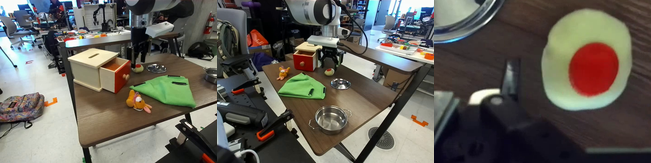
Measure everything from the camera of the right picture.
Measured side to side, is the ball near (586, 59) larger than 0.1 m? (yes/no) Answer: No
